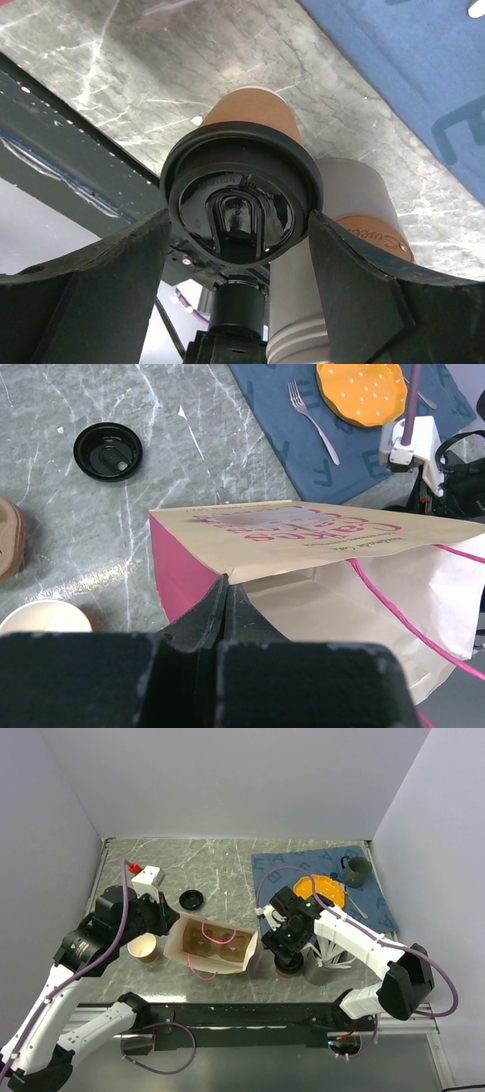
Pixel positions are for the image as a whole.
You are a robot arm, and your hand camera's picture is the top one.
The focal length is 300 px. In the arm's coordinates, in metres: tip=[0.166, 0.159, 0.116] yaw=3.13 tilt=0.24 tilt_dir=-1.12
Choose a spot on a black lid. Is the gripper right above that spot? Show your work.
Black lid: at (241, 196)
Going straight down, the gripper lands at: (238, 210)
Error right in the image ≈ 0.002 m
Error up in the image ≈ 0.011 m
Image right, in the arm's axes = (cos(yaw), sin(yaw)) = (cos(3.13), sin(3.13)) = (-1.000, 0.012)
Image up, in the arm's axes = (-sin(yaw), cos(yaw)) = (-0.012, -1.000)
Move = error right × image right + error up × image up = 0.002 × (-1.000, 0.012) + 0.011 × (-0.012, -1.000) = (-0.002, -0.011) m
New position = tip + move = (0.166, 0.159) + (-0.002, -0.011) = (0.164, 0.148) m
Distance to move = √((-0.002)² + (-0.011)²) = 0.011 m
Lined up (within 0.02 m)? 0.011 < 0.02, so yes
